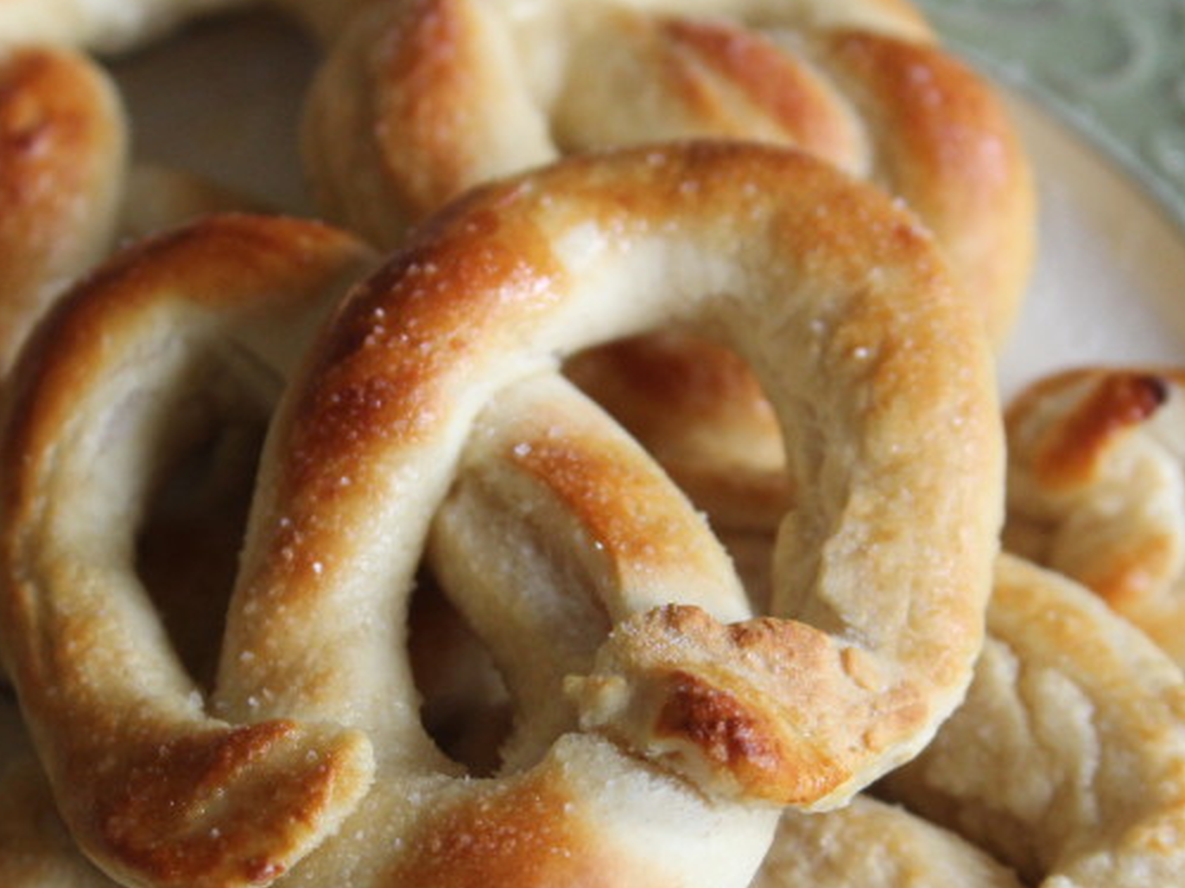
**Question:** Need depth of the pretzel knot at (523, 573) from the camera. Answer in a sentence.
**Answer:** By my estimate, the pretzel knot at (523, 573) is 36.9 cm from the camera.

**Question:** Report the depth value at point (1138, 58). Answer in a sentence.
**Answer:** The distance from the camera to point (1138, 58) is 48.8 cm.

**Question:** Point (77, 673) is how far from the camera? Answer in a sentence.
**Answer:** The estimated depth of point (77, 673) from the camera is 36.5 cm.

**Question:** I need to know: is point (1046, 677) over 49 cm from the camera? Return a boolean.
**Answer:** false

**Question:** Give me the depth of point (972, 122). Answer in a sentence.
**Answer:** Point (972, 122) lies at roughly 43.4 cm from the camera.

